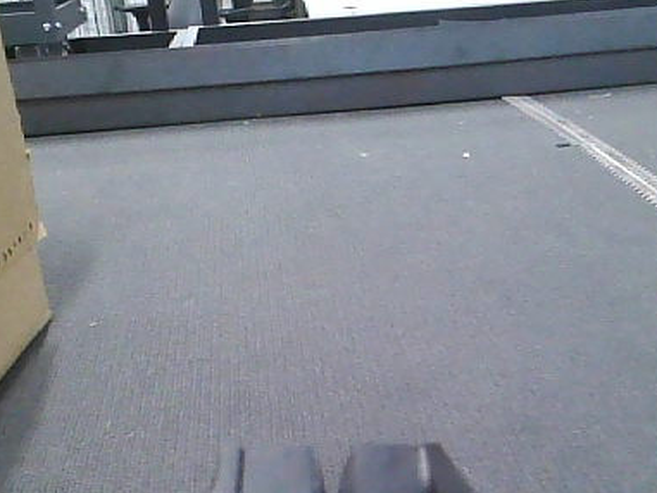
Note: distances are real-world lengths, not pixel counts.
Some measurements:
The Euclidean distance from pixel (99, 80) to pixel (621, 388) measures 67.2 cm.
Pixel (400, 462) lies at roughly 10.1 cm from the camera.
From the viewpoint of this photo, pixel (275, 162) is 77.3 cm away.
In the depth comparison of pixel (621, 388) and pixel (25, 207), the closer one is pixel (621, 388).
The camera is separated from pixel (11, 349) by 45.1 cm.
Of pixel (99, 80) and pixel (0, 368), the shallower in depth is pixel (0, 368).
